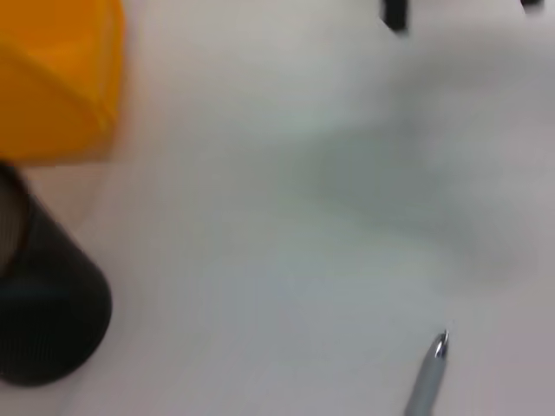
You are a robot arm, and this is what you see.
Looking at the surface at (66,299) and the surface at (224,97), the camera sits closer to the surface at (66,299).
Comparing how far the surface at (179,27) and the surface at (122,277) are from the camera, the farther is the surface at (179,27).
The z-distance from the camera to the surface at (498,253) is 31.6 cm.
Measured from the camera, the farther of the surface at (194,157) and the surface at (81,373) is the surface at (194,157).
